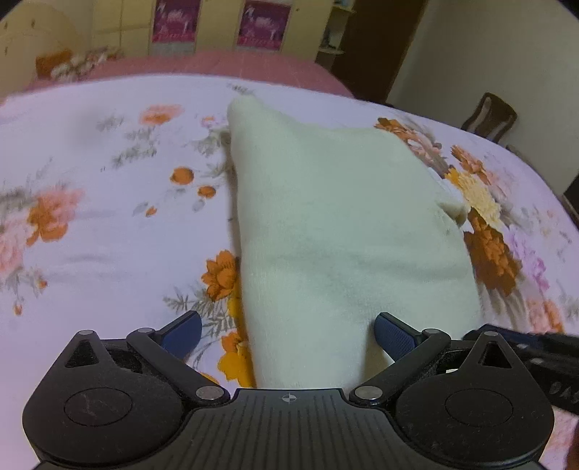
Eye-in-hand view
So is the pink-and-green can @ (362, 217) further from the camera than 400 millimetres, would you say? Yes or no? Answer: There isn't a pink-and-green can in this view.
Is distance camera to the spot at (362, 458) smaller than 24 millimetres? Yes or no? Answer: No.
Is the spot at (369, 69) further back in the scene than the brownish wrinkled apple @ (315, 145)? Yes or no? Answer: The camera can't see the brownish wrinkled apple from here.
Please tell me the depth of the spot at (379, 359) as seen from the camera. Answer in mm. Answer: 134 millimetres.
Tell me the distance from the viewpoint to the white bedsheet @ (109, 235). Answer in mm. Answer: 166 millimetres.
